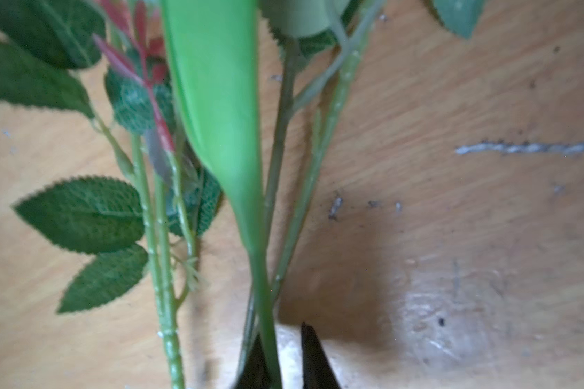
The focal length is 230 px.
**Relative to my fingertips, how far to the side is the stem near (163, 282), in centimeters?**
Approximately 5cm to the left.

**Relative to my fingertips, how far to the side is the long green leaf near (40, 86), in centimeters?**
Approximately 8cm to the left.

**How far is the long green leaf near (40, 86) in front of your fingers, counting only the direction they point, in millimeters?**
That'd be 18mm.

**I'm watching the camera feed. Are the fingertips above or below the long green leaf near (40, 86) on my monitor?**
The fingertips appear below the long green leaf near (40, 86) in the shot.

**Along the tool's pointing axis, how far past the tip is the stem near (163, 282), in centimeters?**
1cm.

